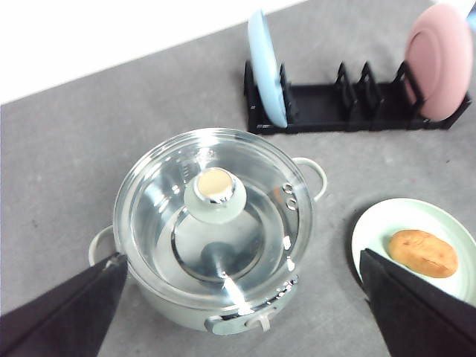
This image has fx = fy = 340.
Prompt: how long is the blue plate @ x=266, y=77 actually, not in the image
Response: Estimated 18 centimeters.

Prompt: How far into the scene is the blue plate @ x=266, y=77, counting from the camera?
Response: Estimated at 51 centimeters.

